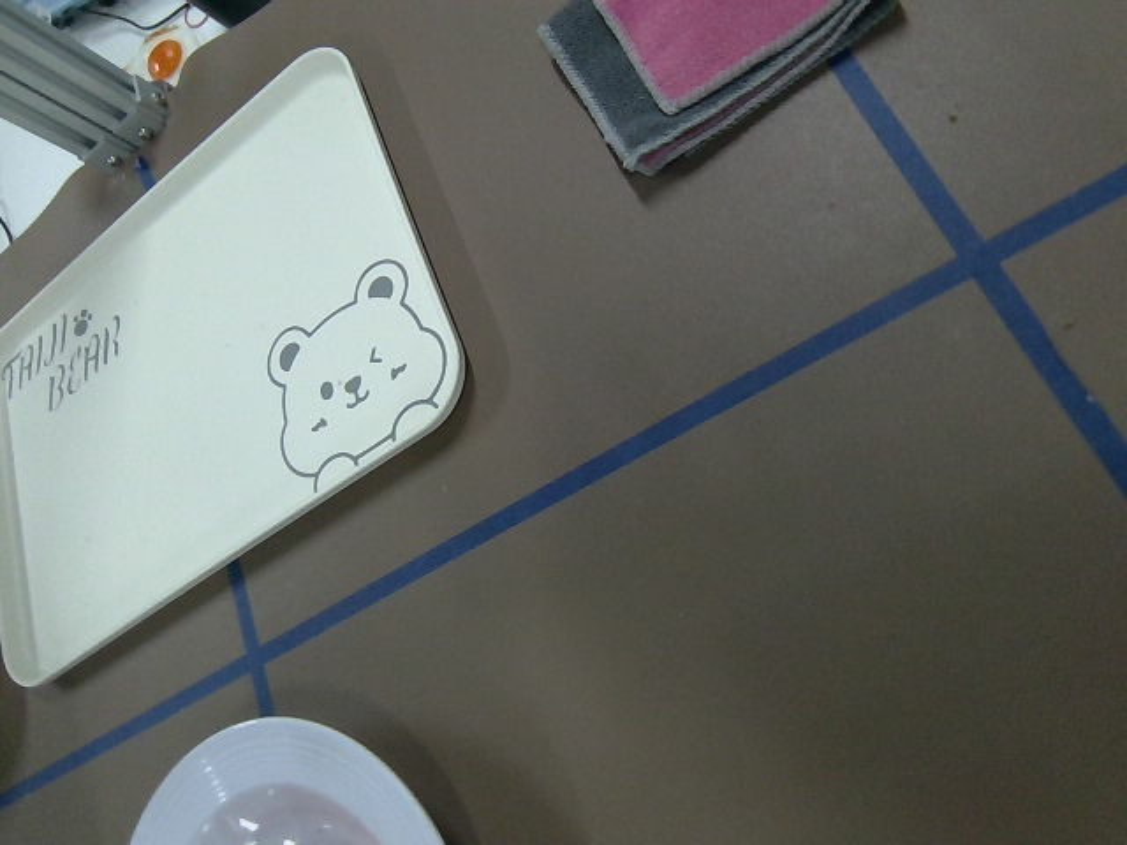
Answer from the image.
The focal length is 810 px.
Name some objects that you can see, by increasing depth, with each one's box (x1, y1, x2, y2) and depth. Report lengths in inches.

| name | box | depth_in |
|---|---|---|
| white bowl | [130, 718, 442, 845] | 14.5 |
| gray cloth | [539, 0, 898, 174] | 15.2 |
| white tray | [0, 49, 463, 685] | 18.3 |

